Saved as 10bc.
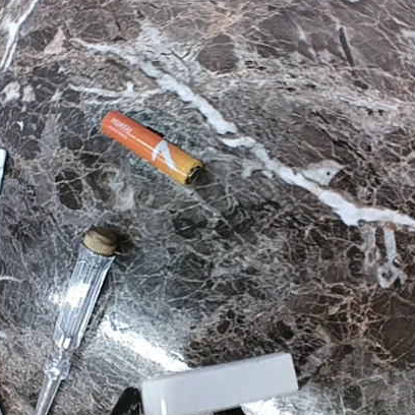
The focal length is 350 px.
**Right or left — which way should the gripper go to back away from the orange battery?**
right

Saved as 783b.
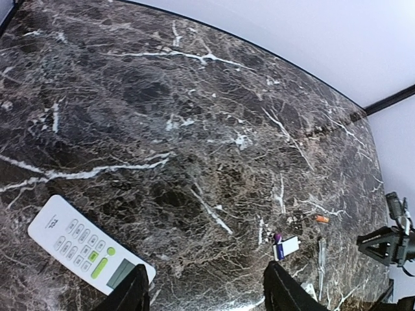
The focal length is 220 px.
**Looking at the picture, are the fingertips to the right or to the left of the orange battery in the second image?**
left

